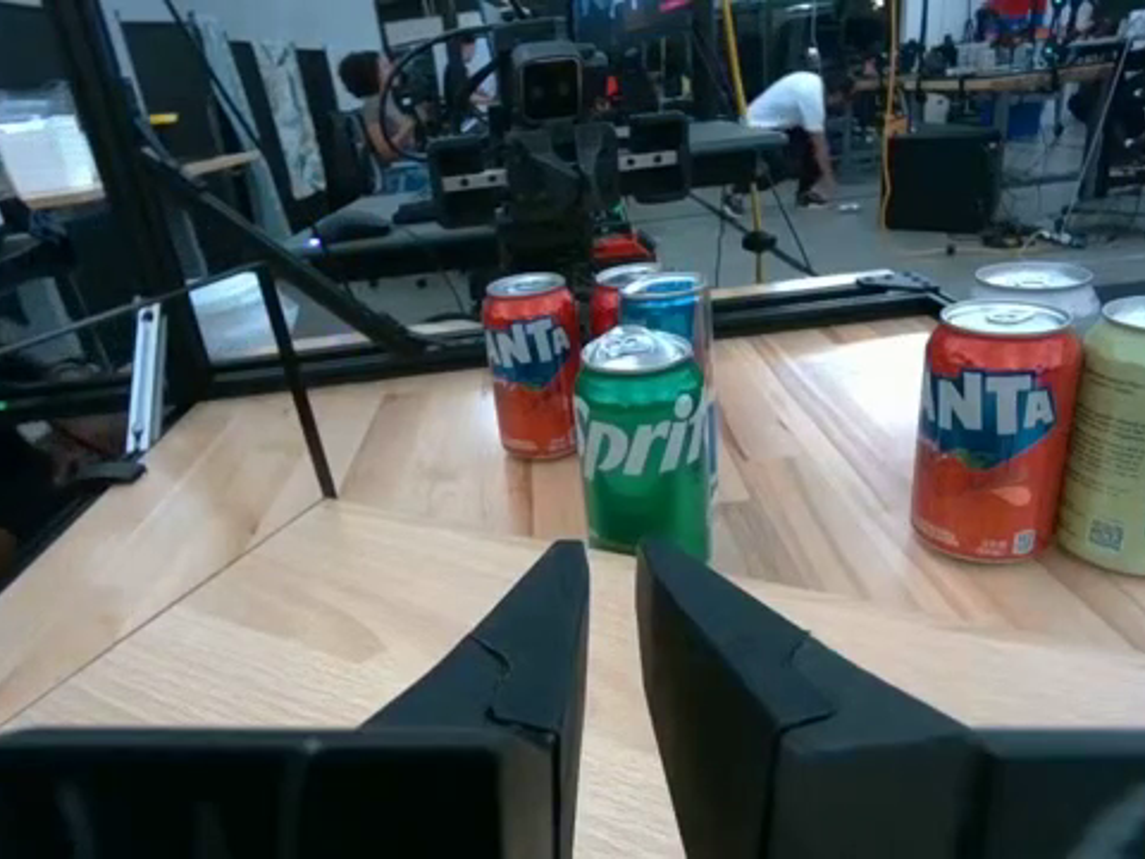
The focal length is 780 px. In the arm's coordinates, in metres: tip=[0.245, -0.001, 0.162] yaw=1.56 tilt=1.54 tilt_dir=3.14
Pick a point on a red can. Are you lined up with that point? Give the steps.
Red can: pixel (1005, 347)
Where the gripper would land if it went straight down: below the image
Offset right in the image ≈ 0.185 m
Offset up in the image ≈ 0.236 m
Image right, in the arm's axes = (cos(yaw), sin(yaw)) = (cos(1.56), sin(1.56)) = (0.011, 1.000)
Image up, in the arm's axes = (-sin(yaw), cos(yaw)) = (-1.000, 0.011)
Move = offset right * image right + offset up * image up = 0.185 * (0.011, 1.000) + 0.236 * (-1.000, 0.011) = (-0.234, 0.188) m
Target = tip + move = (0.245, -0.001) + (-0.234, 0.188) = (0.011, 0.187) m
Length of the move = sqrt((-0.234)^2 + 0.188^2) = 0.300 m
Lined up (within 0.02 m)? 0.300 >= 0.02, so no
